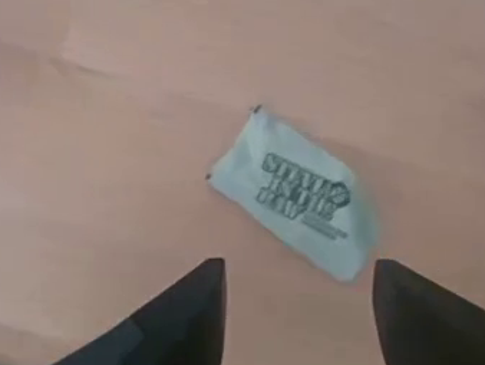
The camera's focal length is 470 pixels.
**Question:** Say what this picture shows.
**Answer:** A single pale green printed sachet rests on a pinkish-tan surface in front of a gripper's two dark fingers.

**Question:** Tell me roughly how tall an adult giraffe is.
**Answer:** An adult giraffe is roughly 4.5 to 5.5 metres tall.

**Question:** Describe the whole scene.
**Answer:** A small pale green sachet with dark printed lettering lies at an angle on a plain pinkish-tan surface. Two dark gripper fingers reach in from the bottom edge, one on each side. Nothing else is lying on the surface.

**Question:** The sachet located at (297,197) — how wide is it in reality? Report lengths in cm.
**Answer:** 3 cm.

**Question:** How long is the sachet located at (297,197) physically? Report lengths in cm.
**Answer:** 6 cm.

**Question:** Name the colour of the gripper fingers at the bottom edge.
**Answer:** Black or very dark grey

